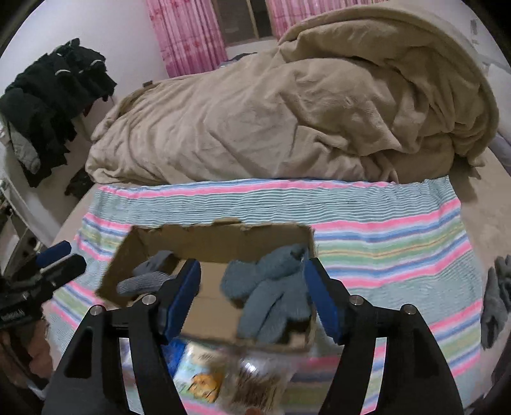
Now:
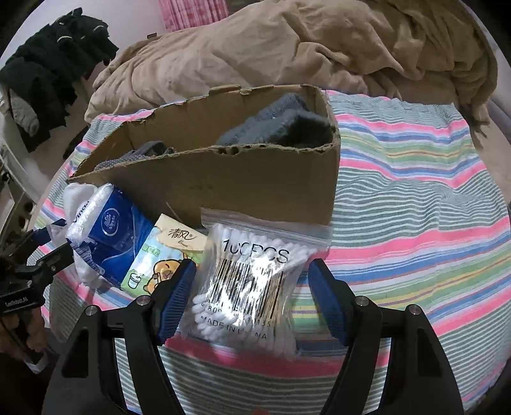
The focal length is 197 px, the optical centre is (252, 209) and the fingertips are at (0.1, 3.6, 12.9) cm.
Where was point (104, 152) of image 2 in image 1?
[120, 263]
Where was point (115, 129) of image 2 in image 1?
[126, 234]
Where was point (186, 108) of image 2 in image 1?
[192, 231]
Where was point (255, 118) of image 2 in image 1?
[256, 270]
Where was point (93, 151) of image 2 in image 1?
[111, 264]
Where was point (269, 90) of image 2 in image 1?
[268, 227]
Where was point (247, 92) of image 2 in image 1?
[247, 227]
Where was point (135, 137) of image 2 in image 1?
[146, 239]
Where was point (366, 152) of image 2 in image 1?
[352, 264]
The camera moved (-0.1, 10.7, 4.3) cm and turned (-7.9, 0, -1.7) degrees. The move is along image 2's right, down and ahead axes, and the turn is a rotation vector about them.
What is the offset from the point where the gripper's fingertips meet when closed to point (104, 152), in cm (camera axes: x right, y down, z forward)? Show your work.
Same point in image 1: (120, 263)
Lens distortion: too large to triangulate
Estimated depth ≈ 18.9 cm
Right of the camera ≈ -18.7 cm
Down from the camera ≈ -7.1 cm
Offset = (right, down, depth) − fingertips = (-18.7, -7.1, 18.9) − (0.1, 3.6, 12.9) = (-18.8, -10.7, 6.0) cm
Between the fingers? no
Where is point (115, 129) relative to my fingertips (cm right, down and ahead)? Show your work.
Same point in image 1: (126, 234)
Lens distortion: too large to triangulate
Estimated depth ≈ 20.3 cm
Right of the camera ≈ -18.5 cm
Down from the camera ≈ -10.7 cm
Offset = (right, down, depth) − fingertips = (-18.5, -10.7, 20.3) − (0.1, 3.6, 12.9) = (-18.6, -14.3, 7.4) cm
Between the fingers? no
